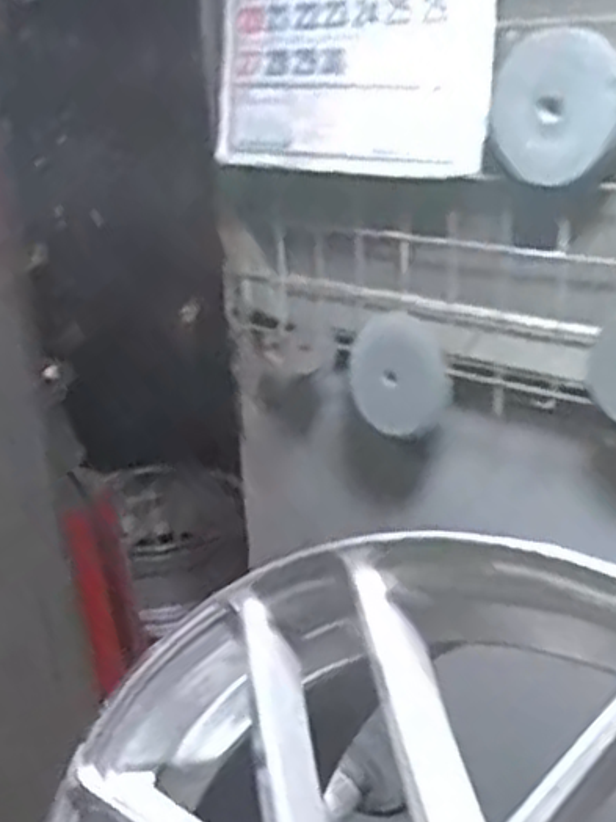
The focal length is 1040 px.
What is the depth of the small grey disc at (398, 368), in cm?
93.8
